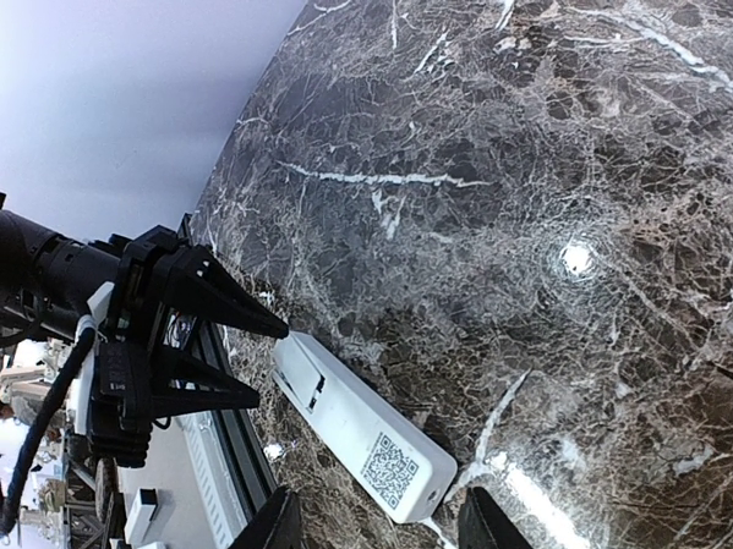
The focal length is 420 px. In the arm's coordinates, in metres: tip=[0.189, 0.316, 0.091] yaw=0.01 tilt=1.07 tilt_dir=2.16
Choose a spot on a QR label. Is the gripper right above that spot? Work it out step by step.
QR label: at (389, 471)
Where the gripper would land: (533, 479)
Offset right in the image ≈ -0.060 m
Offset up in the image ≈ 0.006 m
Image right, in the arm's axes = (cos(yaw), sin(yaw)) = (cos(0.01), sin(0.01)) = (1.000, 0.010)
Image up, in the arm's axes = (-sin(yaw), cos(yaw)) = (-0.010, 1.000)
Move = offset right × image right + offset up × image up = -0.060 × (1.000, 0.010) + 0.006 × (-0.010, 1.000) = (-0.060, 0.005) m
Target = tip + move = (0.189, 0.316) + (-0.060, 0.005) = (0.129, 0.321) m
Length of the move = √((-0.060)² + 0.005²) = 0.060 m
Lined up (within 0.02 m)? 0.060 ≥ 0.02, so no
